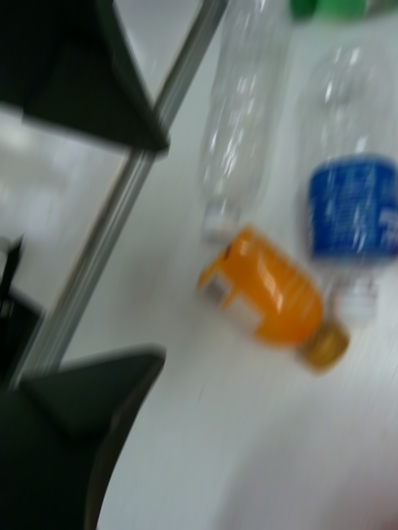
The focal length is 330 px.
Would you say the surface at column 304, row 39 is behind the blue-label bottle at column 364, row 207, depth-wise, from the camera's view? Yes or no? Yes.
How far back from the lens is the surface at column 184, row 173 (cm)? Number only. 34.3
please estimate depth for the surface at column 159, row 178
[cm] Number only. 35.3
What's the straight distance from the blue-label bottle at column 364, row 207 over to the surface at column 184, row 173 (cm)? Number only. 18.6
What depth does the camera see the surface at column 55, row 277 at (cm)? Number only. 36.9
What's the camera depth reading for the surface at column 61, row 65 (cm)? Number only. 8.6
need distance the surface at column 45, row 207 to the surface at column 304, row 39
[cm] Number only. 34.0
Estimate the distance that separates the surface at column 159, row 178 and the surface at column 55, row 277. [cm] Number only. 16.3
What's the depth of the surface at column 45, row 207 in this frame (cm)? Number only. 39.4
